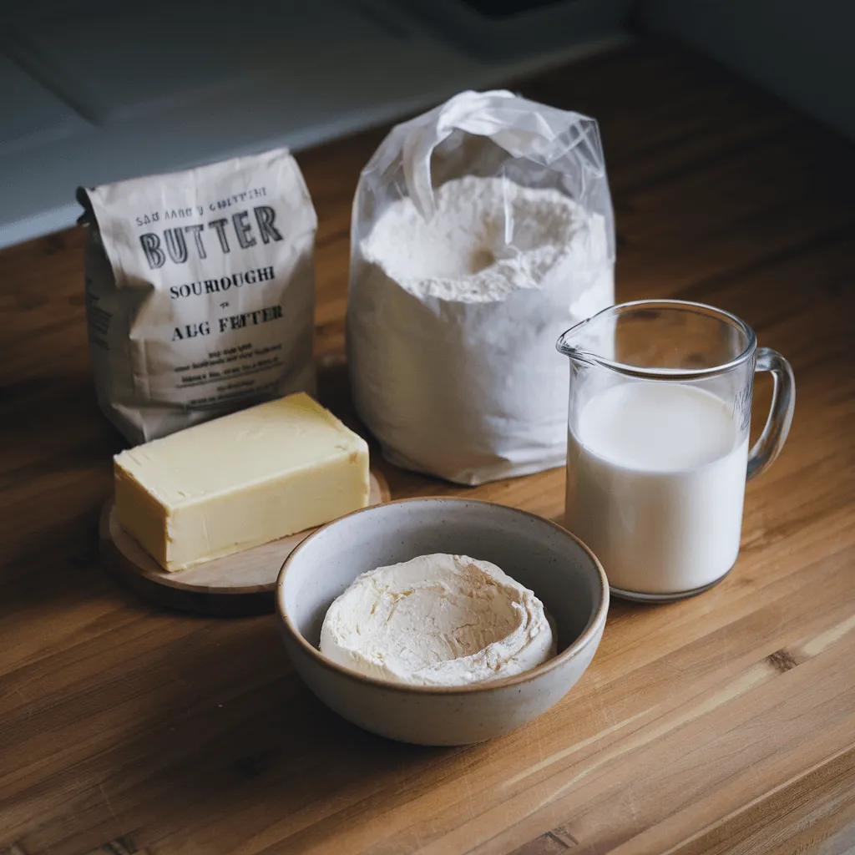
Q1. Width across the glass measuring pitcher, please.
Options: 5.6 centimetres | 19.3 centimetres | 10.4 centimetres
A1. 10.4 centimetres

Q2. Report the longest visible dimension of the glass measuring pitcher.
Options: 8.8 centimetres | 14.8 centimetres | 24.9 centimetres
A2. 14.8 centimetres

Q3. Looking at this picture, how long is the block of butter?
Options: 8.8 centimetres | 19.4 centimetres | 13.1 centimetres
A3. 13.1 centimetres

